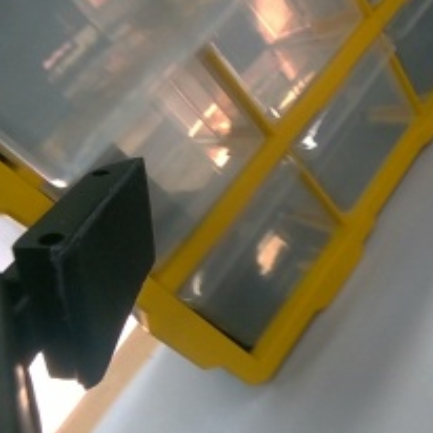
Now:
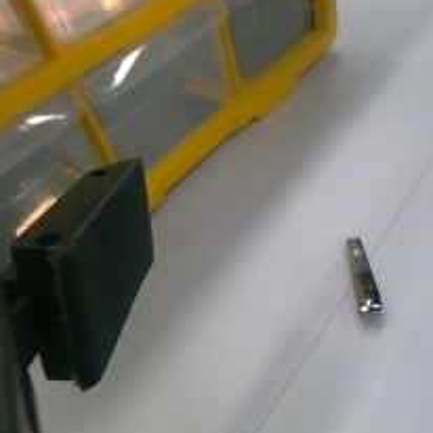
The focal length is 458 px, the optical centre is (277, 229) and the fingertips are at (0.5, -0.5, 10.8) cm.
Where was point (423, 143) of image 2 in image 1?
out of view
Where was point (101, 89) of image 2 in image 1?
[309, 147]
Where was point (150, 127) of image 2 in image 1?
[347, 163]
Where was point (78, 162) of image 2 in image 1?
[302, 210]
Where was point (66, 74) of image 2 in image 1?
[282, 145]
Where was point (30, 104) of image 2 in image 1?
[263, 176]
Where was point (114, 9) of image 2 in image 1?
[299, 78]
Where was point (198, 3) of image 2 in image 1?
[367, 49]
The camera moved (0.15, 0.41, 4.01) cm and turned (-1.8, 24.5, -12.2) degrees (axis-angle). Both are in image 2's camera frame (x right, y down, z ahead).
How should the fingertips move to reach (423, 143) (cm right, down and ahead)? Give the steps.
In image 1: out of view, so can't triangulate
Depth by eye ≈ 33.2 cm
Right of the camera = (x - centre x) · depth / focal length = (423 - 277) · 33.2 / 458 = 10.6 cm
Down from the camera = (y - centre y) · depth / focal length = (143 - 229) · 33.2 / 458 = -6.2 cm
Offset = (right, down, depth) - fingertips = (10.6, -6.2, 33.2) - (0.5, -0.5, 10.8) = (10.1, -5.7, 22.4) cm
Between the fingers? no
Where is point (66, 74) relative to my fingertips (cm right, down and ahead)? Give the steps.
In image 1: (282, 145)
Lens distortion: small, but the parallax is too slight for a reliable depth
Depth by eye ≈ 23.2 cm
Right of the camera = (x - centre x) · depth / focal length = (66 - 277) · 23.2 / 458 = -10.7 cm
Down from the camera = (y - centre y) · depth / focal length = (74 - 229) · 23.2 / 458 = -7.9 cm
Offset = (right, down, depth) - fingertips = (-10.7, -7.9, 23.2) - (0.5, -0.5, 10.8) = (-11.2, -7.4, 12.4) cm
Between the fingers? no
